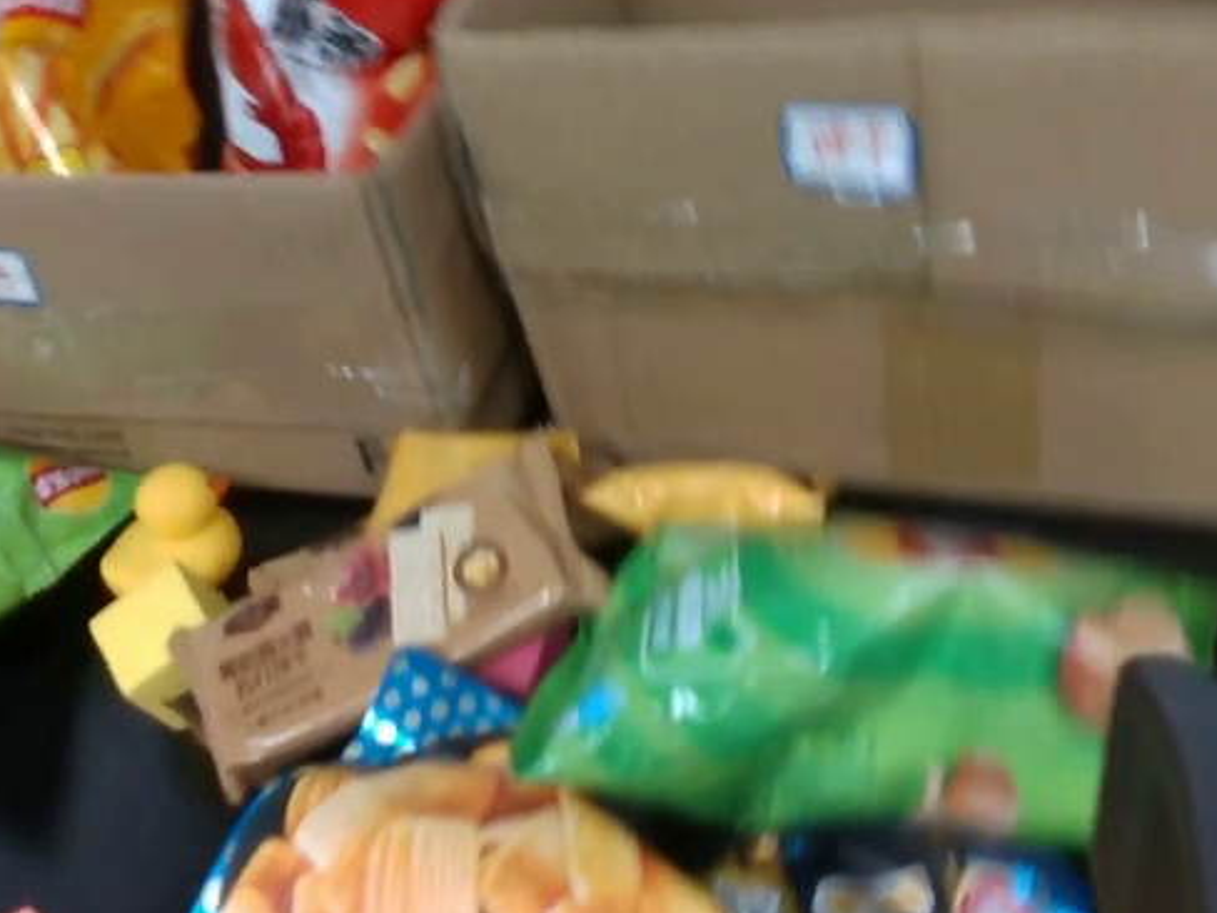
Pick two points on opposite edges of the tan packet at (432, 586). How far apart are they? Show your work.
Real size ≈ 12.6 cm
Endpoints: (202, 713), (563, 515)
Apparent size = √((563 − 202)² + (713 − 515)²) = 412 px
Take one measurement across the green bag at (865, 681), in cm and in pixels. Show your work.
Real size ≈ 8.1 cm
Endpoints: (860, 816), (871, 524)
Apparent size = √((871 − 860)² + (816 − 524)²) = 292 px
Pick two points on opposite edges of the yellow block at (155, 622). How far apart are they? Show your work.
Real size ≈ 4.8 cm
Endpoints: (129, 699), (175, 564)
Apparent size = √((175 − 129)² + (699 − 564)²) = 143 px
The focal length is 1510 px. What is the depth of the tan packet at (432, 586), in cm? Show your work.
Distance = focal length × real size / apparent size = 1510 × 12.6 / 412 = 46.2 cm
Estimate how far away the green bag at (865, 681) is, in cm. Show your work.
Distance = focal length × real size / apparent size = 1510 × 8.1 / 292 = 41.9 cm
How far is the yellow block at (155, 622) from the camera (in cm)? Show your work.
Distance = focal length × real size / apparent size = 1510 × 4.8 / 143 = 50.7 cm
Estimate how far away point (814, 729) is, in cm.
40.0
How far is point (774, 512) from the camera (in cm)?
47.5
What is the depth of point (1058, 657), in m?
0.384
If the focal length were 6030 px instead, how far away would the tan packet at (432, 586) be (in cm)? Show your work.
Distance = focal length × real size / apparent size = 6030 × 12.6 / 412 = 184.4 cm
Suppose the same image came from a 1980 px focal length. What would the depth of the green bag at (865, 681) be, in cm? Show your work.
Distance = focal length × real size / apparent size = 1980 × 8.1 / 292 = 54.9 cm
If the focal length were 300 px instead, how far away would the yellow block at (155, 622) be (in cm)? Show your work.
Distance = focal length × real size / apparent size = 300 × 4.8 / 143 = 10.1 cm
